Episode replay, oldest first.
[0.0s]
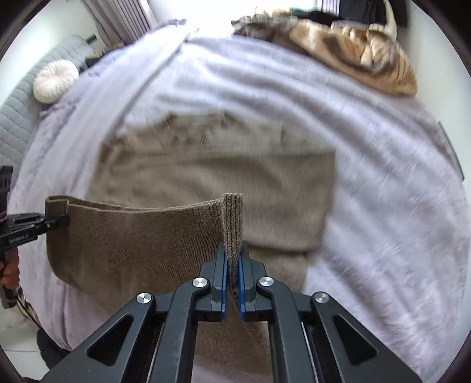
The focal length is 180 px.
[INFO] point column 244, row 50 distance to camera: 36.6 cm
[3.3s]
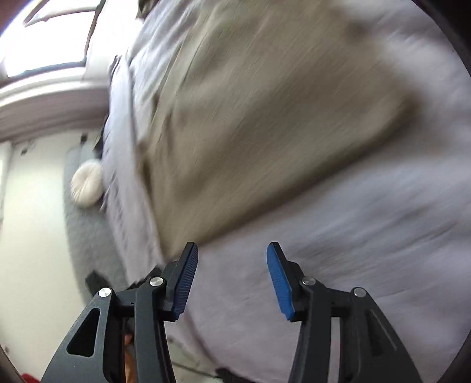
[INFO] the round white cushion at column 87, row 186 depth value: 99.8 cm
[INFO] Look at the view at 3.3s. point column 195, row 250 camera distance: 11.2 cm
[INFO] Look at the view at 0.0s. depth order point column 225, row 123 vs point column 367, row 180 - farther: point column 225, row 123
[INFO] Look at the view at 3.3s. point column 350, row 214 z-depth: 7.9 cm
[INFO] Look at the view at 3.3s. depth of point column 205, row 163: 17.4 cm
